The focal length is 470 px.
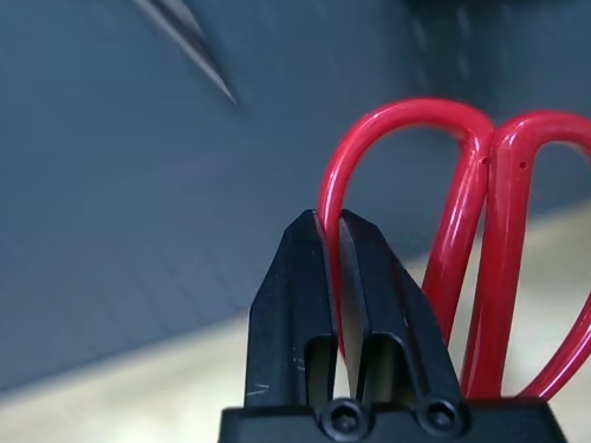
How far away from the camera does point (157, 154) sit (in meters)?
0.198

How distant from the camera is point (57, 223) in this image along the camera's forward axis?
0.694 ft

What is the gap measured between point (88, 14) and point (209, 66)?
0.160ft

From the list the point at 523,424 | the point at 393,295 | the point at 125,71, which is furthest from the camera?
the point at 125,71

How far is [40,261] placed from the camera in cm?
21.9

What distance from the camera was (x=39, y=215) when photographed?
21.0 centimetres

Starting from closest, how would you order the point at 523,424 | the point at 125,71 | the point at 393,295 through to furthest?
the point at 523,424 < the point at 393,295 < the point at 125,71

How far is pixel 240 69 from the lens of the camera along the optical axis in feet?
0.603

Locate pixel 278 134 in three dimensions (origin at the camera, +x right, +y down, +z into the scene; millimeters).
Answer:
(-7, -36, 194)

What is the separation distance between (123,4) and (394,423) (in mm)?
175

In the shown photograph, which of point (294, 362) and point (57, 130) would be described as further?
point (57, 130)

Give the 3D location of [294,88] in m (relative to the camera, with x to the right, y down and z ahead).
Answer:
(0.000, -0.054, 0.186)

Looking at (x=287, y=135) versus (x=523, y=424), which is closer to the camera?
(x=523, y=424)

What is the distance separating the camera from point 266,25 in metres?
0.177

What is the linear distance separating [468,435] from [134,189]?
17.5 centimetres

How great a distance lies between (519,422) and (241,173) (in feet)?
0.510

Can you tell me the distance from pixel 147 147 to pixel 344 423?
16.0cm

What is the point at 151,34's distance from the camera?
180mm

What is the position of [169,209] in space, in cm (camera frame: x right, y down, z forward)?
(-5.5, -0.5, 20.8)

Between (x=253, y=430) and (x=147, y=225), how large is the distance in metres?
0.163

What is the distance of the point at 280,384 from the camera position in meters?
0.075

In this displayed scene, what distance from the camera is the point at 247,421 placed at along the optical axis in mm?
63
